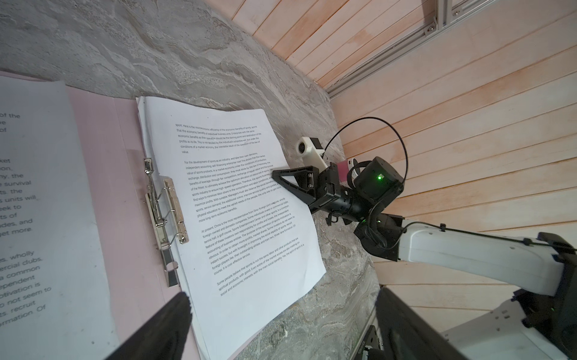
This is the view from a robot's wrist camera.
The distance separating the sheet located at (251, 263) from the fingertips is 21.7 cm.
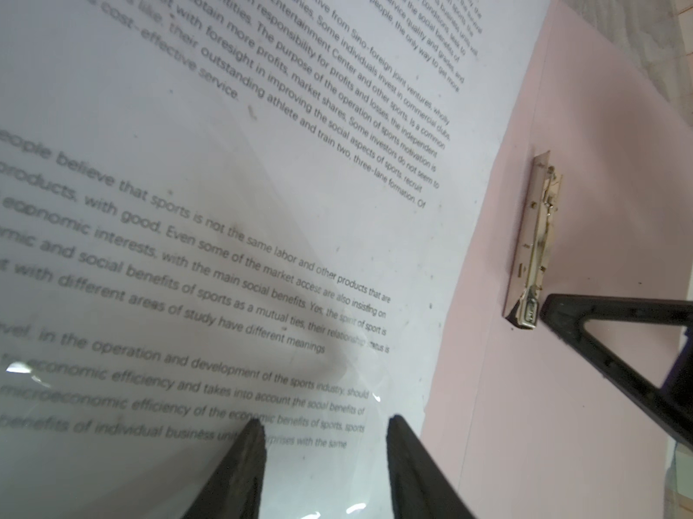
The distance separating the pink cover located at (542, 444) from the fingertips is 18.1 cm.
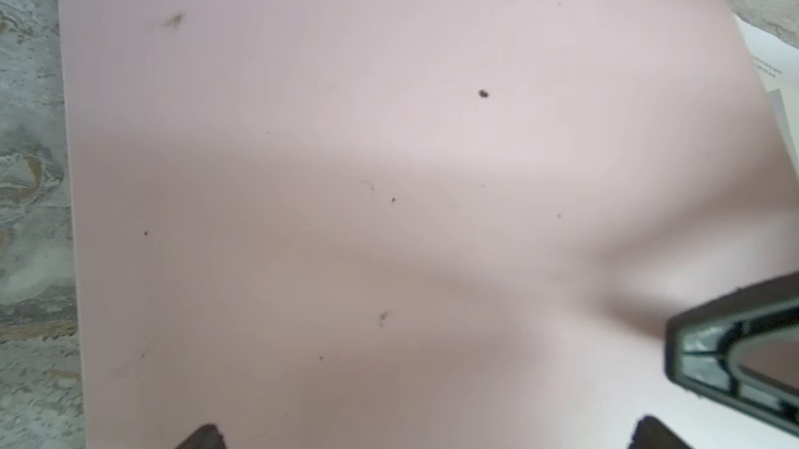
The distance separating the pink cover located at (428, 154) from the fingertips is 7.4 cm.
